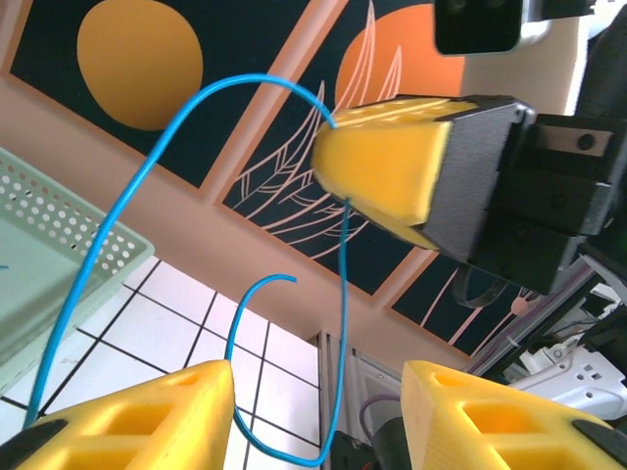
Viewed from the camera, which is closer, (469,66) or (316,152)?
(316,152)

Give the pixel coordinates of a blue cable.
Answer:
(253,77)

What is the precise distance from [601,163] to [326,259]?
0.542 metres

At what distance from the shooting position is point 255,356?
55.7cm

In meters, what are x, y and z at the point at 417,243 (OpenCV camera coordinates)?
(0.041, 0.002, 0.150)

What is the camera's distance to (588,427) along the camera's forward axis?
0.062m

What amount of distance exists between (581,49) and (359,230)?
50.0 centimetres

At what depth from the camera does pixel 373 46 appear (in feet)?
1.760

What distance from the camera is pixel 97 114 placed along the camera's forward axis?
0.574m

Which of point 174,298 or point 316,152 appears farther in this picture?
point 174,298

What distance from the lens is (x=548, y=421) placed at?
2.50 inches

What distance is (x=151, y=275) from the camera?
1.840 ft

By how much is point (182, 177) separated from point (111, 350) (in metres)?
0.289

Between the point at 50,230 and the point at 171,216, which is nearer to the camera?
the point at 50,230

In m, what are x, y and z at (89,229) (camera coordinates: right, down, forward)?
(-0.273, -0.009, 0.472)

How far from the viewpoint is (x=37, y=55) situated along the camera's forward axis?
0.544 meters

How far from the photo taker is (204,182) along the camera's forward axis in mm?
615

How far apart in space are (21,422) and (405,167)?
38.0 centimetres
